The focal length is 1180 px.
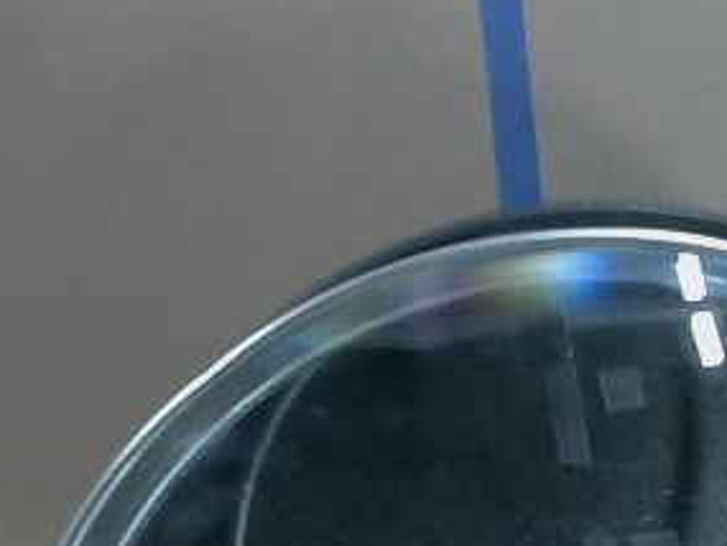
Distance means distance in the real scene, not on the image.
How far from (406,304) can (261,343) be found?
1.03 inches

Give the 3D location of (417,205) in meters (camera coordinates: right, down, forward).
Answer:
(0.012, -0.016, 0.274)

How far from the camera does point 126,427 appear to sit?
282 millimetres

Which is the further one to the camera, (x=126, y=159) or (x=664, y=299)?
(x=126, y=159)

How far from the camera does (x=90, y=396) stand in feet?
0.92

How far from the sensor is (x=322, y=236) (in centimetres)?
27.6

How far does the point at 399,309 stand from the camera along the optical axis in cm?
21.2

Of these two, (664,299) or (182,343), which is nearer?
(664,299)

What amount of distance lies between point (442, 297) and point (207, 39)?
97 millimetres

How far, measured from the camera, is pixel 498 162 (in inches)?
10.71

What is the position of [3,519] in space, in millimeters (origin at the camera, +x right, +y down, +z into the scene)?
(-81, 57, 284)

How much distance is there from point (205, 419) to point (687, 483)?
0.316 ft

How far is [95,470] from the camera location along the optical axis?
28.3cm

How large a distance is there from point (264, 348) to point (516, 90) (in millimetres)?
98

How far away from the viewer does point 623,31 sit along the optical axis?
269 mm

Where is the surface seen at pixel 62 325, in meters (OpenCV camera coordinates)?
(-0.067, 0.012, 0.281)

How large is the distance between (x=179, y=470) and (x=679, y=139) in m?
0.14

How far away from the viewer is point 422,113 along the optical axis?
0.27 m

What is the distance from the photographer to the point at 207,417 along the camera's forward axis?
8.27 inches

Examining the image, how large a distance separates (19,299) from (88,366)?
0.069 feet
